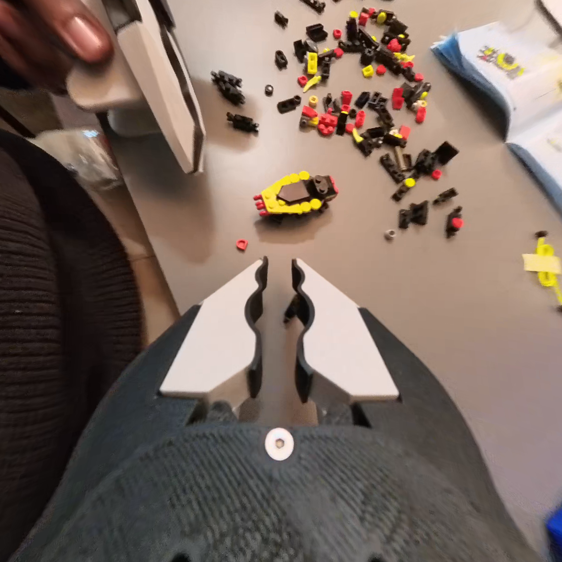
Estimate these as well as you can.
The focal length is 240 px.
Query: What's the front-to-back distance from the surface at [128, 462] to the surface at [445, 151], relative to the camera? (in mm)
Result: roughly 165 mm
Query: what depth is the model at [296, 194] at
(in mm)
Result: roughly 173 mm
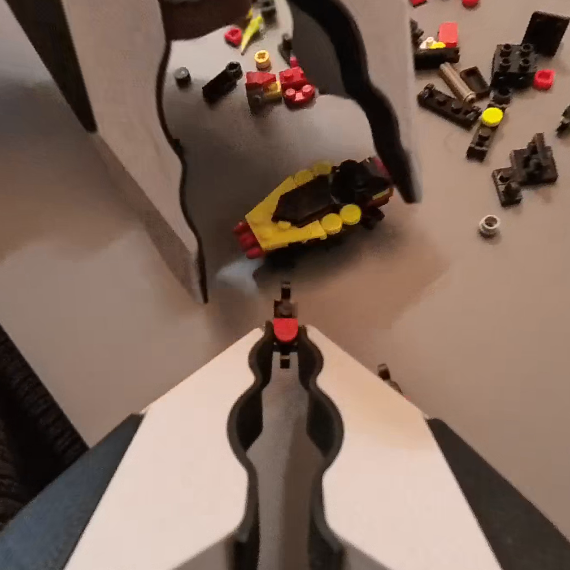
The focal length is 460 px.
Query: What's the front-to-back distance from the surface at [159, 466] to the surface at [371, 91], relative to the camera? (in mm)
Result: roughly 87 mm
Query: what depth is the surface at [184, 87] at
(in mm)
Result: roughly 255 mm
